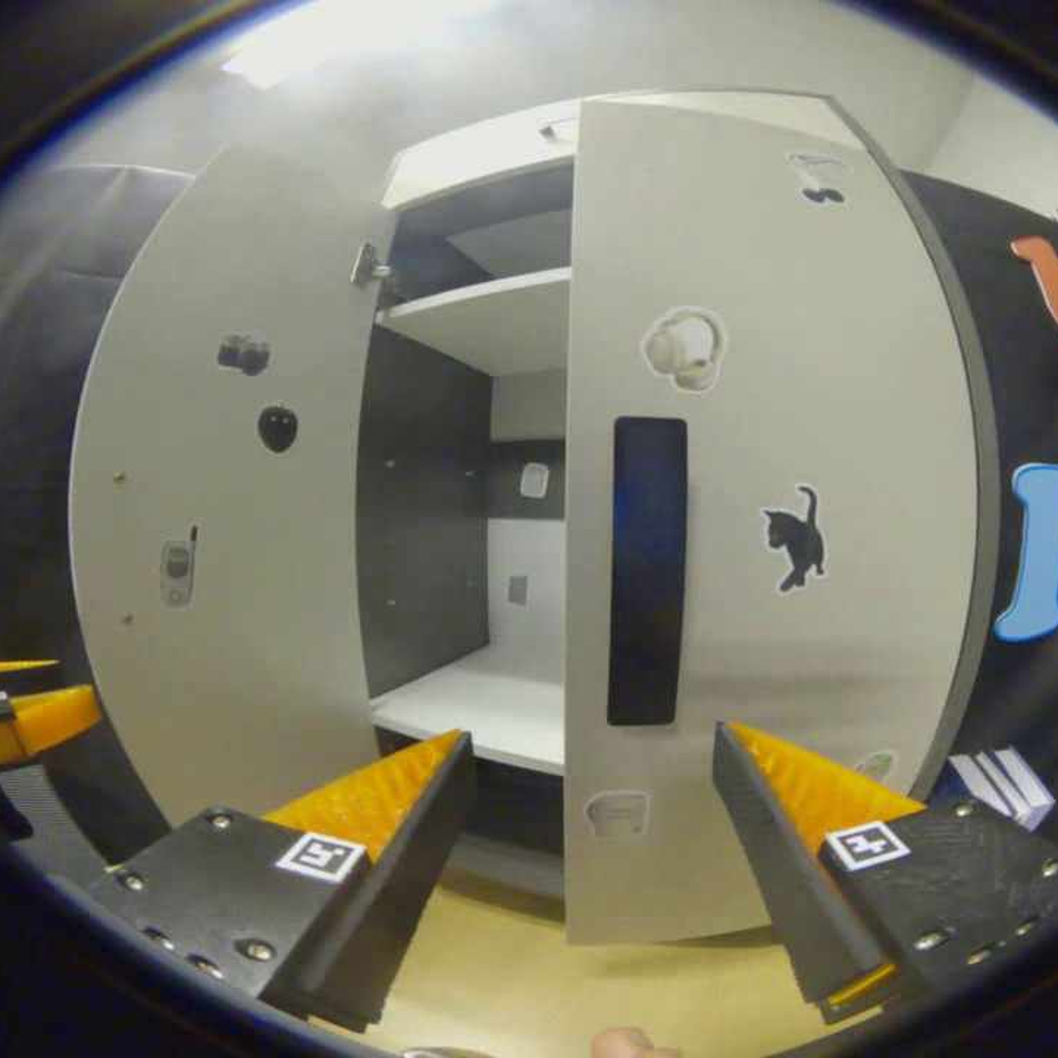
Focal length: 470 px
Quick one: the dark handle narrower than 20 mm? no
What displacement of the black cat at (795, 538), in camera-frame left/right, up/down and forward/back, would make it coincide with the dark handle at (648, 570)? 79 mm to the left, 18 mm down, 2 mm forward
